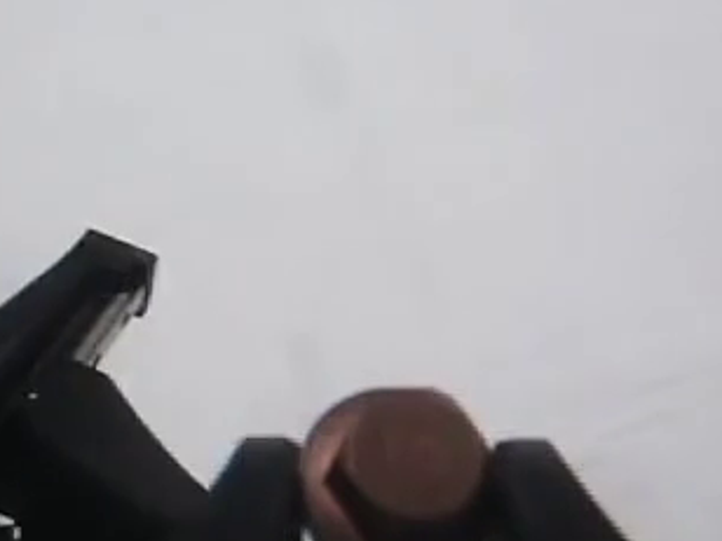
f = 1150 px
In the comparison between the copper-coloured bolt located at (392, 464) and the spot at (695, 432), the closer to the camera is the copper-coloured bolt located at (392, 464).
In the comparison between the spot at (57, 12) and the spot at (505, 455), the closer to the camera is the spot at (505, 455).
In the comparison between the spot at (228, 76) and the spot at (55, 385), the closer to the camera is the spot at (55, 385).
